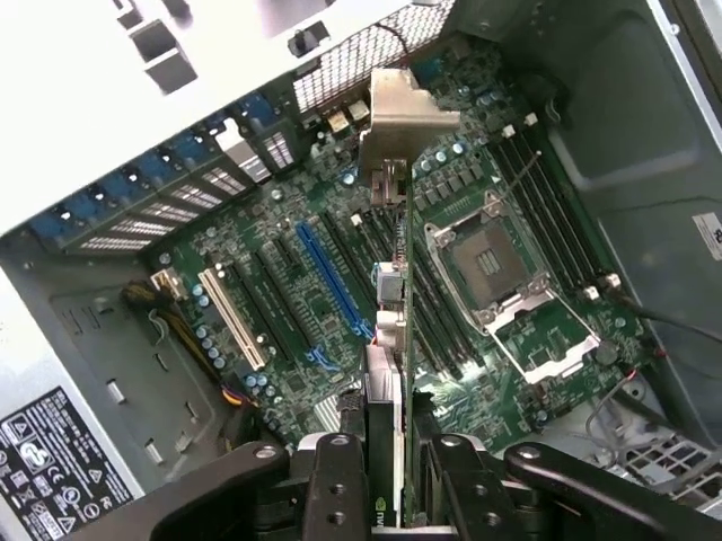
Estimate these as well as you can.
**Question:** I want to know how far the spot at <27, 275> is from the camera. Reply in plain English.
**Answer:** From the lens, the spot at <27, 275> is about 0.214 m away.

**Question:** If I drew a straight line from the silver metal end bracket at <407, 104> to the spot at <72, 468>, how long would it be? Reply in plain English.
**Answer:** In the real scene, the silver metal end bracket at <407, 104> and the spot at <72, 468> are separated by 0.219 m, point to point.

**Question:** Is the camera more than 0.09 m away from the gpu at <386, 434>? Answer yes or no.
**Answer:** yes

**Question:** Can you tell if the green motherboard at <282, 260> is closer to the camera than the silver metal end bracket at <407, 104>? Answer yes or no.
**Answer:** no

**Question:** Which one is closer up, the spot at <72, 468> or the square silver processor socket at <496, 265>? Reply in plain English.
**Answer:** When the spot at <72, 468> and the square silver processor socket at <496, 265> are compared by distance to the camera, the closer is the spot at <72, 468>.

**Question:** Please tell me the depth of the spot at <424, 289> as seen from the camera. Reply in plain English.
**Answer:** The distance between the lens and the spot at <424, 289> is 0.353 m.

